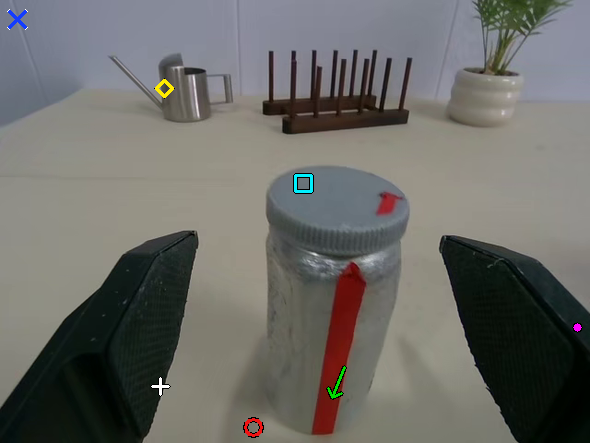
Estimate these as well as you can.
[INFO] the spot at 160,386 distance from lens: 7.6 cm
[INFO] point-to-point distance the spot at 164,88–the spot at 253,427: 52.3 cm
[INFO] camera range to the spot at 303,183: 12.4 cm
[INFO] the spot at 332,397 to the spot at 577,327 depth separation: 8.1 cm
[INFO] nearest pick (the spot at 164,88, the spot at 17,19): the spot at 164,88
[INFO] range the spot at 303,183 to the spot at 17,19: 86.1 cm
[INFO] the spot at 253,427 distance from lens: 16.3 cm
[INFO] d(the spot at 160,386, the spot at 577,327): 7.9 cm
